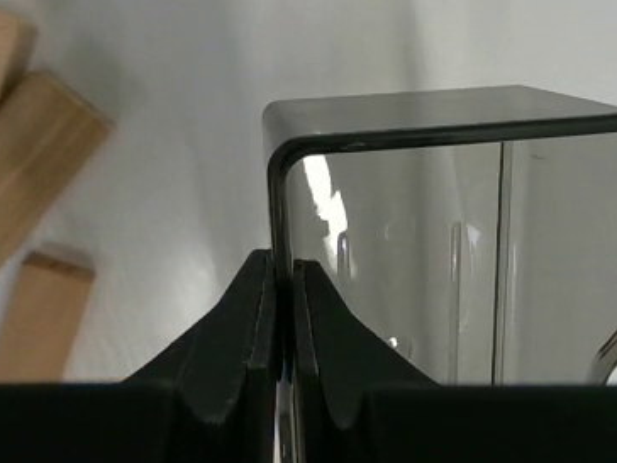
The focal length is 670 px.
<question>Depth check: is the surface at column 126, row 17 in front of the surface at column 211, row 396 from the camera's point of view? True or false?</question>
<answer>false</answer>
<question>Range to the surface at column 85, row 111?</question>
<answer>20.4 centimeters</answer>
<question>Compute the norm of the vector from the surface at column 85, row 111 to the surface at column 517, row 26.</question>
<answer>16.0 centimeters</answer>
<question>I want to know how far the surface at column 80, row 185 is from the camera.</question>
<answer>22.9 centimeters</answer>
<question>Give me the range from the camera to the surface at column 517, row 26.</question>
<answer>24.8 centimeters</answer>
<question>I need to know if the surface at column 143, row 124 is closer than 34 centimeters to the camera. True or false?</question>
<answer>true</answer>
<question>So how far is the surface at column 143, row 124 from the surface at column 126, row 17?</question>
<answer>3.7 centimeters</answer>
